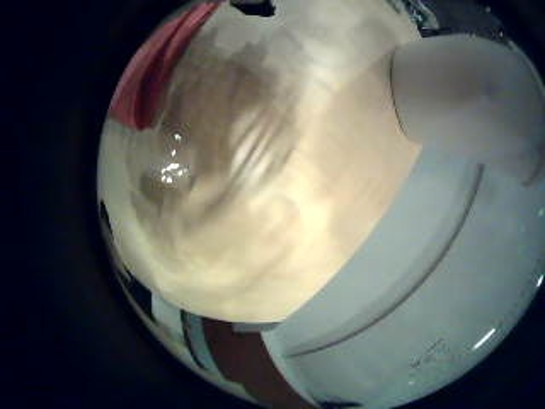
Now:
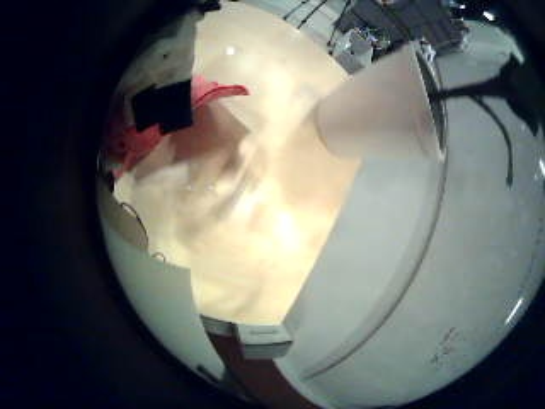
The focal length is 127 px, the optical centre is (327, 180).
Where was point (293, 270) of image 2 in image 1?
[314, 279]
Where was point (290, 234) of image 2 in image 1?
[322, 243]
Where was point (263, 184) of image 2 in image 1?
[291, 166]
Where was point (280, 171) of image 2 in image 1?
[327, 143]
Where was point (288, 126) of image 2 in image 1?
[353, 65]
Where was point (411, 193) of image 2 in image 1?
[440, 192]
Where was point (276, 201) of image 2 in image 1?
[312, 198]
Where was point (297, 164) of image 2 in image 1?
[356, 135]
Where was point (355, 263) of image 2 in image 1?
[364, 253]
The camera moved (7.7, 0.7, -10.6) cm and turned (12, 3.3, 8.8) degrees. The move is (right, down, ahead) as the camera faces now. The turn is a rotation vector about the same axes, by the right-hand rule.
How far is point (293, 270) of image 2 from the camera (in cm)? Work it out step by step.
In image 1: (314, 279)
Lens distortion: too large to triangulate
Estimated depth ~ 25.9 cm
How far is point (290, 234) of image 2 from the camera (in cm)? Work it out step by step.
In image 1: (322, 243)
Lens distortion: small
Corrected for the turn = (322, 243) rotated by (-12, -3.3, -8.8) degrees = (327, 281)
Disparity in y = 281 - 234 = 47 px
Pixels from centre = 281 - 180 = 101 px
Depth = (focal length * move down - pixels from centre * move ahead) / disparity = (127 * 0.7 - 101 * (-10.6)) / 47 = (88.9 - (-1070.6)) / 47 = 1159.5 / 47 = 24.7 cm
